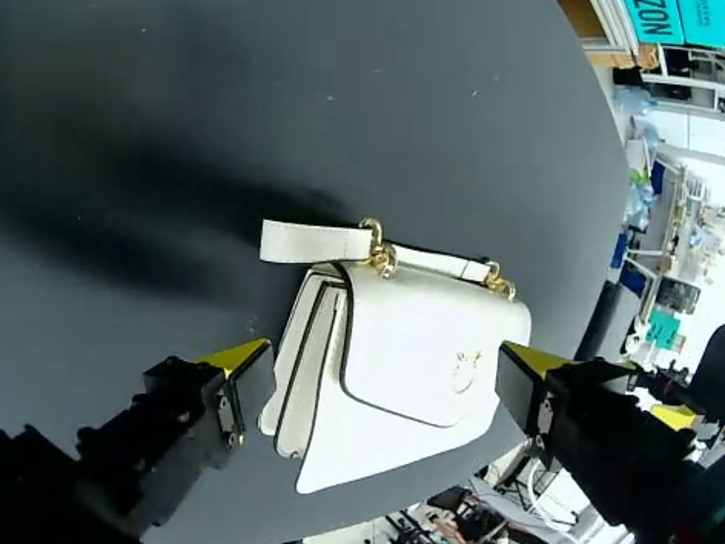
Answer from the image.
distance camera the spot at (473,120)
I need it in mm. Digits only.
216
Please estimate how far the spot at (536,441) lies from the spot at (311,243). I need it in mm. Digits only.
118
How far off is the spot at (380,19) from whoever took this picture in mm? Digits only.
151
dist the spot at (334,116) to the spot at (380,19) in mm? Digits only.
71
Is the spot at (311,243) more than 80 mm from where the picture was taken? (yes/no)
Yes
